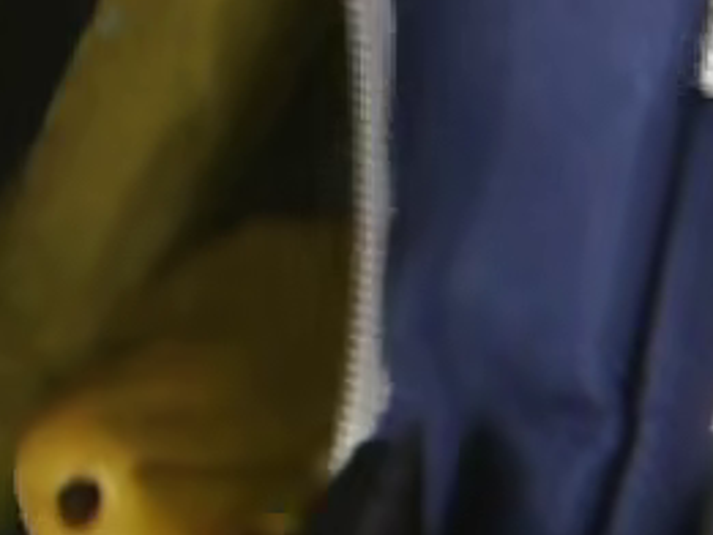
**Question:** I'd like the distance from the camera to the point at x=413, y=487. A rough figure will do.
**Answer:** 11 cm.

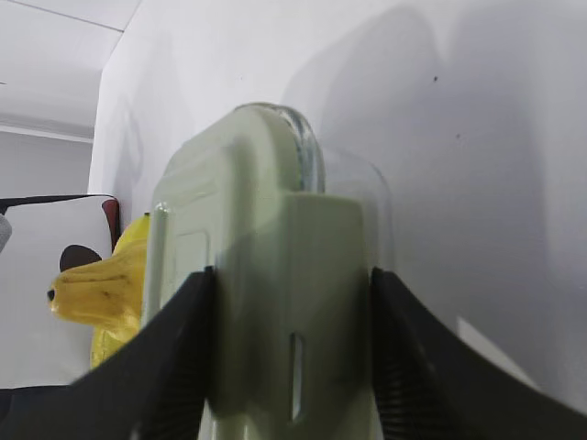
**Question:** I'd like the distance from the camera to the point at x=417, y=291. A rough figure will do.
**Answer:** 13 cm.

